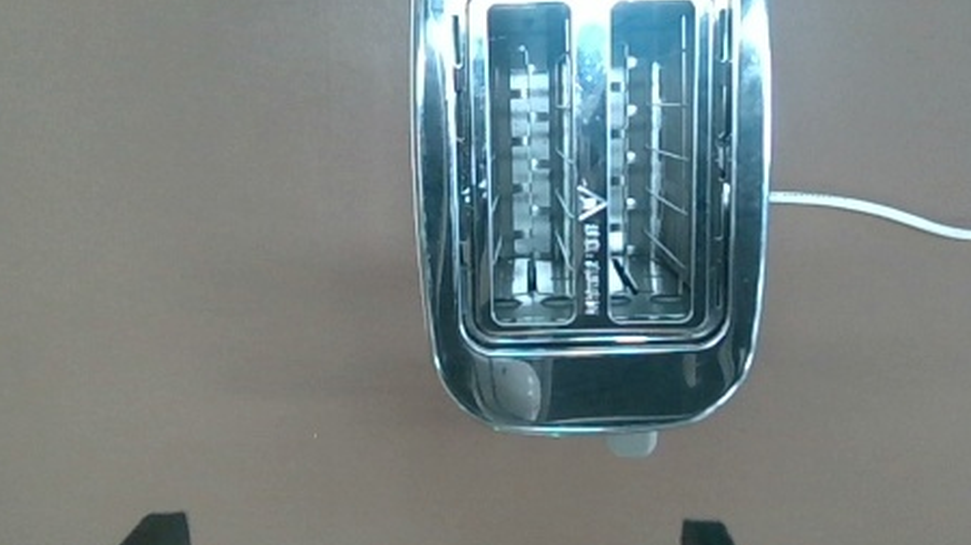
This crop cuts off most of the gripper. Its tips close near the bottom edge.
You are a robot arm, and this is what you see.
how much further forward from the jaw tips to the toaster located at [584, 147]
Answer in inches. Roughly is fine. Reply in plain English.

The remaining forward travel before the fingers are even with the toaster located at [584, 147] is 8 inches.

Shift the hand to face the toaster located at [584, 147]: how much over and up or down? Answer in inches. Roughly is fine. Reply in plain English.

The in-plane displacement between the gripper axis and the toaster located at [584, 147] amounts to 2 inches to the right and 3 inches up.

